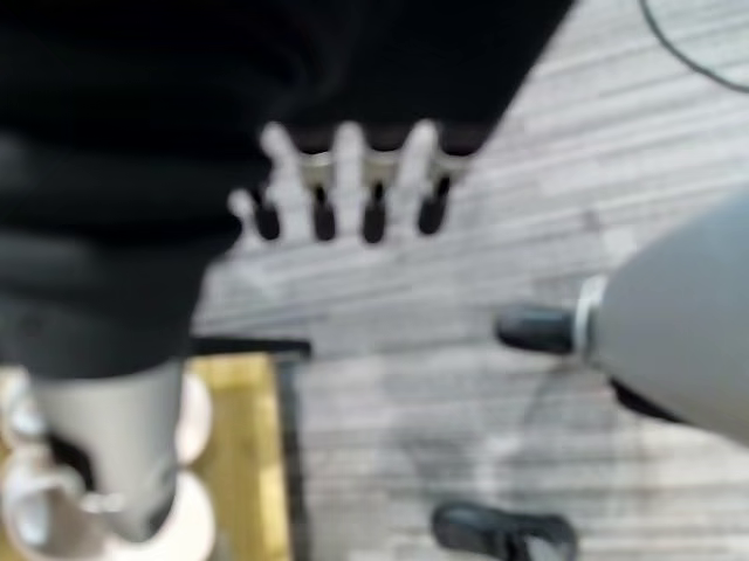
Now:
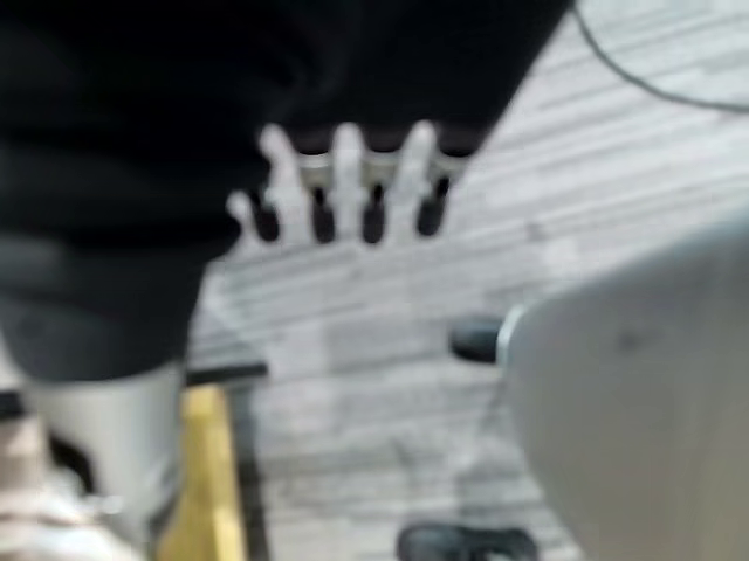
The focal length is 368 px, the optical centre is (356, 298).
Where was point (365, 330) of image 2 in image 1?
[410, 312]
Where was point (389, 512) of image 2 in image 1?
[426, 490]
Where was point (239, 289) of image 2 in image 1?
[285, 268]
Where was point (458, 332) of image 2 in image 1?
[505, 319]
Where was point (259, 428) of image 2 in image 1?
[301, 401]
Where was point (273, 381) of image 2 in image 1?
[315, 358]
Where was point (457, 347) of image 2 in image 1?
[503, 334]
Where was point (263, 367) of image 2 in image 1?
[307, 344]
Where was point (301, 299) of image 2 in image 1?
[347, 280]
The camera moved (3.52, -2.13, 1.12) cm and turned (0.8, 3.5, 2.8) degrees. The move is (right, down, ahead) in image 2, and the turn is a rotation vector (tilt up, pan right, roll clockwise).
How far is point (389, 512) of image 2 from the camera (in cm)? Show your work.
In image 1: (426, 490)
Lens distortion: small
Corrected for the turn = (426, 490) rotated by (-0.8, -3.5, -2.8) degrees = (413, 491)
Disparity in x = 413 - 389 = 24 px
Pixels from centre = 413 - 356 = 57 px
Depth = (focal length * move right - pixels from centre * move ahead) / disparity = (368 * 3.52 - 57 * 1.12) / 24 = (1295.36 - 63.84) / 24 = 1231.52 / 24 = 51.3 cm
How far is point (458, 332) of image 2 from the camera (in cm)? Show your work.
In image 1: (505, 319)
Lens distortion: small
Corrected for the turn = (505, 319) rotated by (-0.8, -3.5, -2.8) degrees = (480, 317)
Disparity in x = 480 - 458 = 22 px
Pixels from centre = 480 - 356 = 124 px
Depth = (focal length * move right - pixels from centre * move ahead) / disparity = (368 * 3.52 - 124 * 1.12) / 22 = (1295.36 - 138.88) / 22 = 1156.48 / 22 = 52.6 cm
